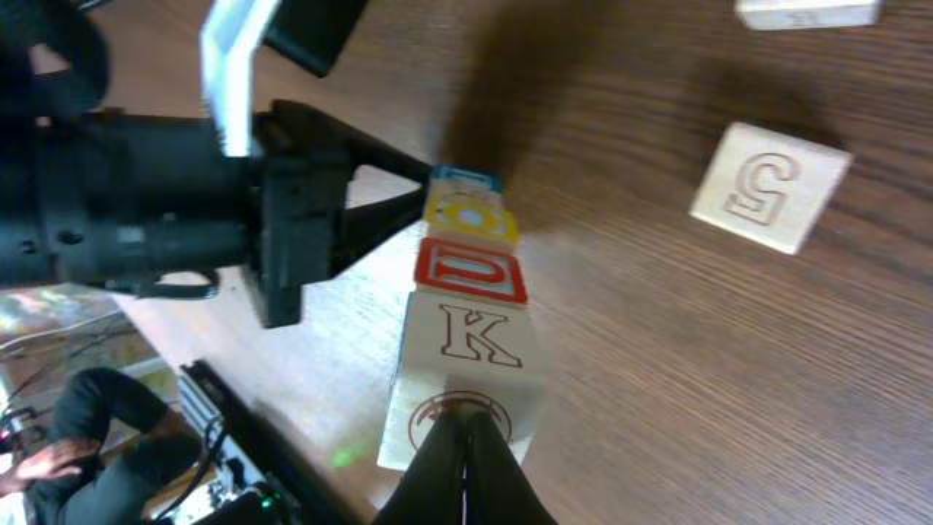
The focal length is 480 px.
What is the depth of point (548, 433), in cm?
23.5
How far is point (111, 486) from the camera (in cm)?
125.1
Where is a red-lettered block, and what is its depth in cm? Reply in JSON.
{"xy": [461, 270], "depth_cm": 12.6}
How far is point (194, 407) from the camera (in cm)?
48.5
